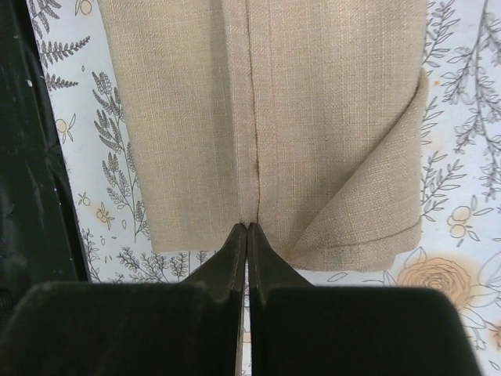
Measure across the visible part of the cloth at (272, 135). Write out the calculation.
Physical span ≈ 14.8 cm
Opposite edges: (130, 135), (419, 135)
Span in pixels = 419 − 130 = 289 px
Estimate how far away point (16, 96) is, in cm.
19.8
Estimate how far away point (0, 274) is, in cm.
24.3
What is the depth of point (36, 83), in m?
0.193
